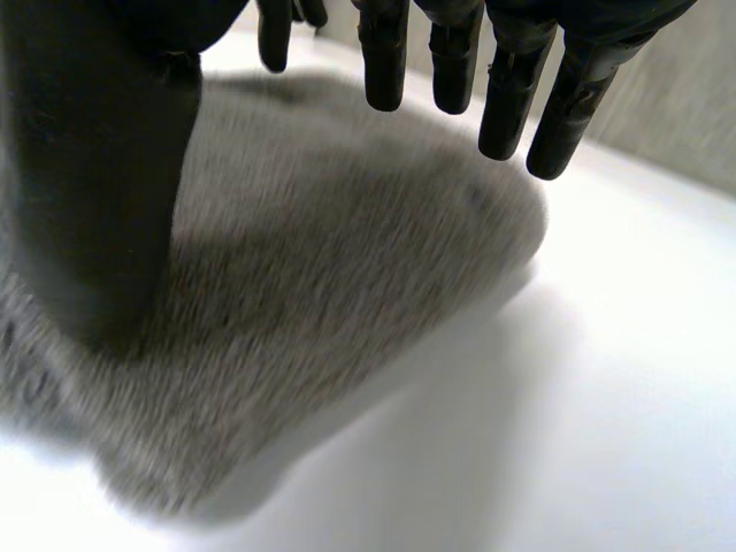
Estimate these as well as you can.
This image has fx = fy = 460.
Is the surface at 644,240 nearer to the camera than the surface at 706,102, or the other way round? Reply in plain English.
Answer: Looks like the surface at 644,240.
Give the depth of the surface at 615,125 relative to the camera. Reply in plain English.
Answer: It's about 0.576 m away.
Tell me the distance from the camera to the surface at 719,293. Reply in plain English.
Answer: Maybe 0.372 m.
